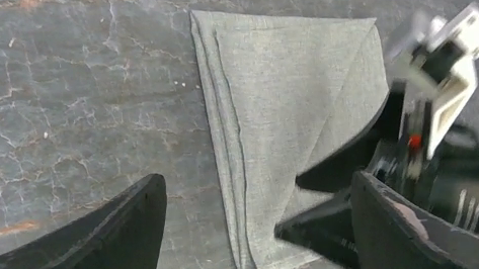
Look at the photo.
Query: Relative to the hand, does the cloth at (292, 75) fall on the left or right?
A) left
B) right
Result: B
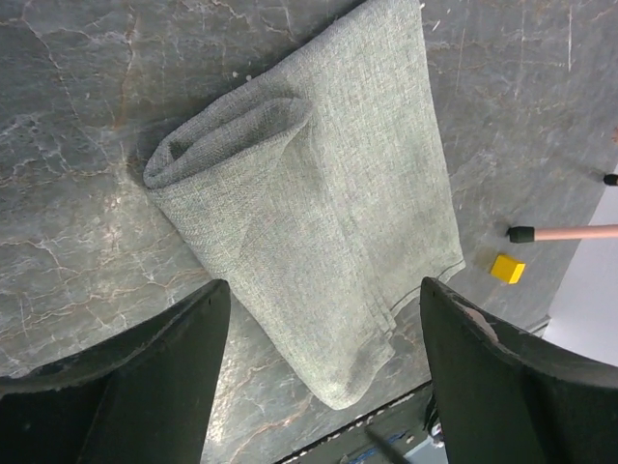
Query: Relative to the hand, does the cloth at (296, 183) fall on the left or right?
A) left
B) right
Result: A
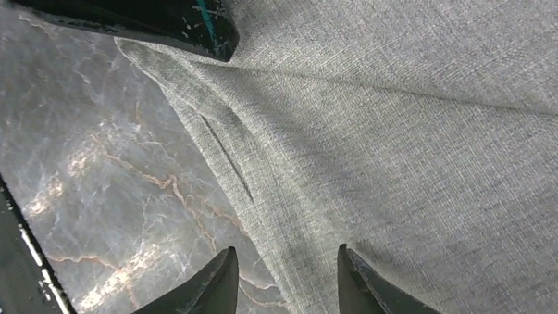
Query: Relative to the hand, does the cloth at (441, 127) fall on the left or right?
A) left
B) right
Result: B
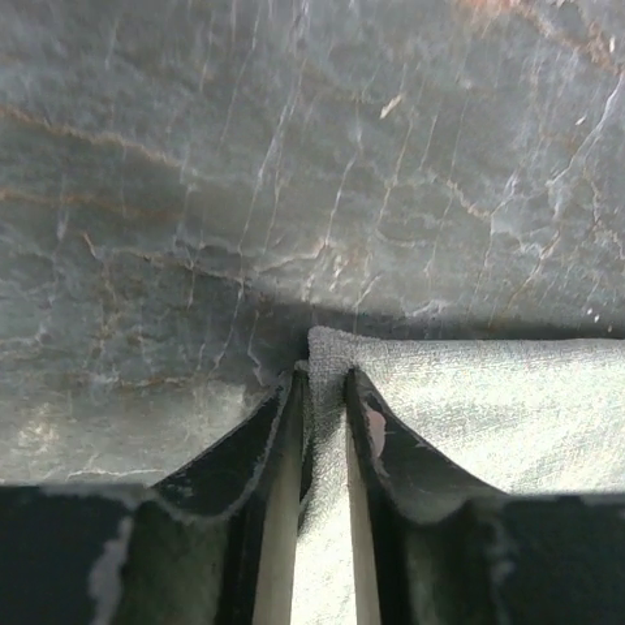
Query: Relative to the hand, does the cloth at (560, 416) fall on the left or right?
A) right
B) left
Result: A
